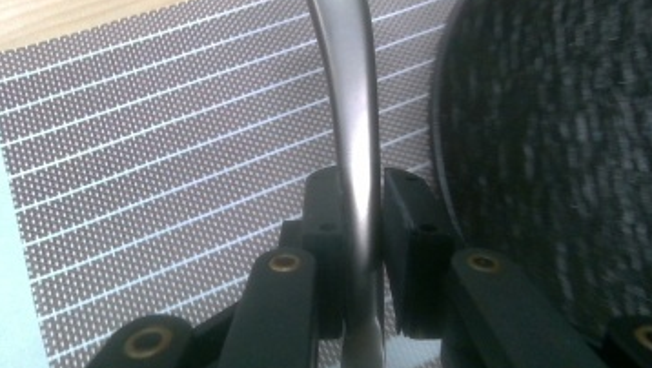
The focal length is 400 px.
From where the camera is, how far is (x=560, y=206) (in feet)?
0.44

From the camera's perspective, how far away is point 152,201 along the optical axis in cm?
14.0

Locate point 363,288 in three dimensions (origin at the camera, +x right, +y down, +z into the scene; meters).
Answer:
(0.008, 0.024, 0.090)

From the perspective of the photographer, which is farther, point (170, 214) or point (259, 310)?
point (170, 214)

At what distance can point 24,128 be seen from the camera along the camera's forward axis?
0.467 ft

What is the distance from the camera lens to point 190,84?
0.15 m

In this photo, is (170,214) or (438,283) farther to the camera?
(170,214)

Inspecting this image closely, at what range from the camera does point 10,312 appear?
12.9 centimetres

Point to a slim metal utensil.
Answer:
[350,95]

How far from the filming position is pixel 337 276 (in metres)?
0.08

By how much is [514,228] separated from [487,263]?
6.5cm

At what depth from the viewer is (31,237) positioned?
0.13 metres

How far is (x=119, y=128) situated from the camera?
0.14m

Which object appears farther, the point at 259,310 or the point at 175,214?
the point at 175,214

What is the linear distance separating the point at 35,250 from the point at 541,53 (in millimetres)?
193

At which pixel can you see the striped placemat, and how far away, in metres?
(164, 168), 0.142 metres

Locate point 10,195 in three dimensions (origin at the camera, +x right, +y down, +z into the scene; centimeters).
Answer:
(-11.1, 0.4, 13.7)

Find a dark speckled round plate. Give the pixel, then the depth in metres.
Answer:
[576,141], 0.142 metres

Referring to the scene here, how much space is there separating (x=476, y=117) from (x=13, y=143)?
0.16 metres

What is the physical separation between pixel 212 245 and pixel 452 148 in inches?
3.43
